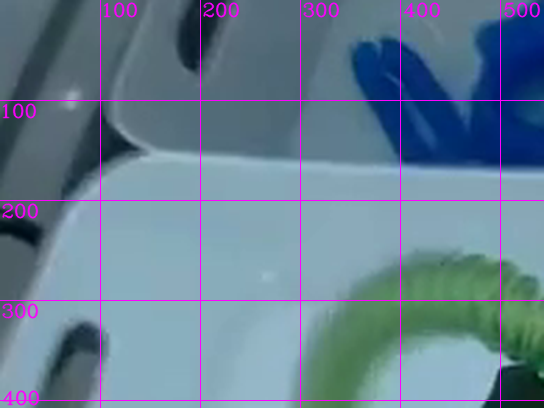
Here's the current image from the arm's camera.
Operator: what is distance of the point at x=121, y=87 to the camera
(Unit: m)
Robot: The camera is 0.253 meters from the point at x=121, y=87.
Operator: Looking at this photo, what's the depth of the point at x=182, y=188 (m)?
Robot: I'd say 0.236 meters.
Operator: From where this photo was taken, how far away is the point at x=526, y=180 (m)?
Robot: Around 0.183 meters.
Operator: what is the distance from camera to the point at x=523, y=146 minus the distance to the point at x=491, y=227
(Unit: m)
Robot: That's about 0.049 meters.
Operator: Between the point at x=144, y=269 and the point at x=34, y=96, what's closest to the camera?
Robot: The point at x=144, y=269, I think.
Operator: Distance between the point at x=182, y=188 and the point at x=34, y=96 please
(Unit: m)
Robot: Estimated: 1.608 meters.
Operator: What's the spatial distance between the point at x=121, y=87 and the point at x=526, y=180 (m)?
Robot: Close to 0.117 meters.
